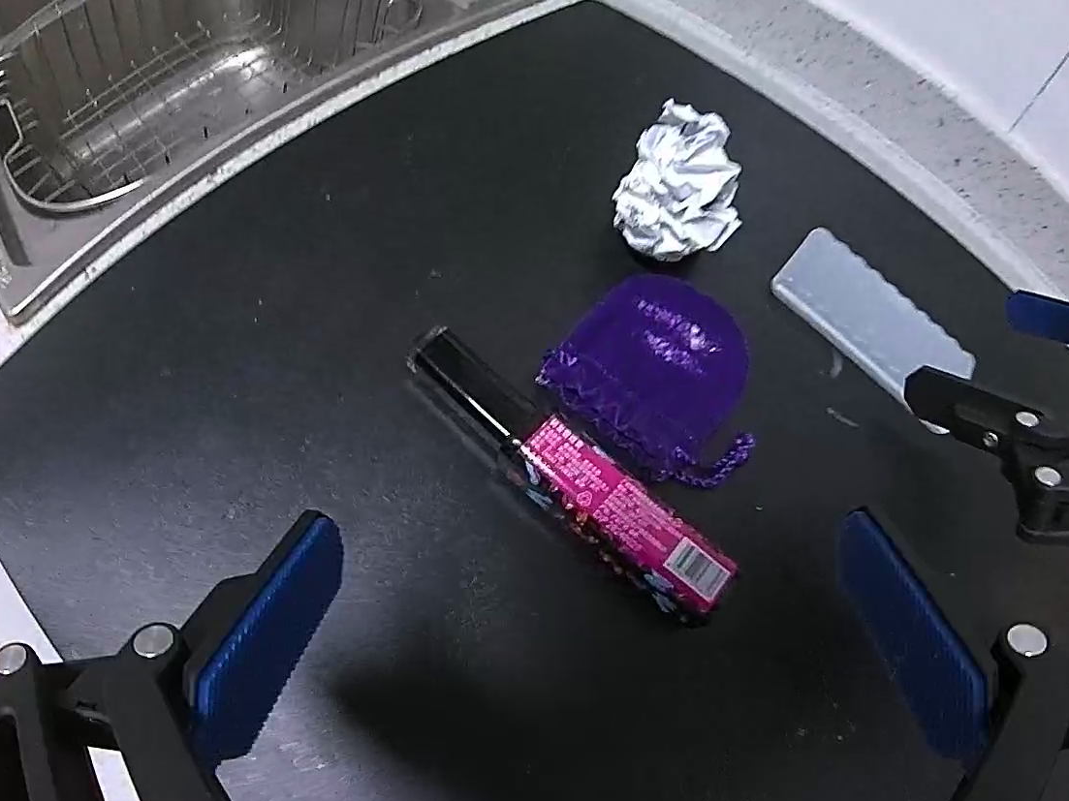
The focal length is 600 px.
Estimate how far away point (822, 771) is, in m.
0.15
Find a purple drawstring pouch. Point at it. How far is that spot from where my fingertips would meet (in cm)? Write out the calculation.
Where the fingertips would meet: at (581, 503), depth ≈ 13.1 cm
Purple drawstring pouch: at (652, 370), depth ≈ 21.3 cm
Ahead = object depth − fingertip depth = 21.3 − 13.1 = 8.2 cm
Right of the fingertips ≈ 2.5 cm
Down from the fingertips ≈ -2.7 cm
Distance = √(ahead² + right² + down²) = √(8.2² + 2.5² + (-2.7)²) = 9.0 cm
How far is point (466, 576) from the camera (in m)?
0.17
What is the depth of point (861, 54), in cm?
32.9
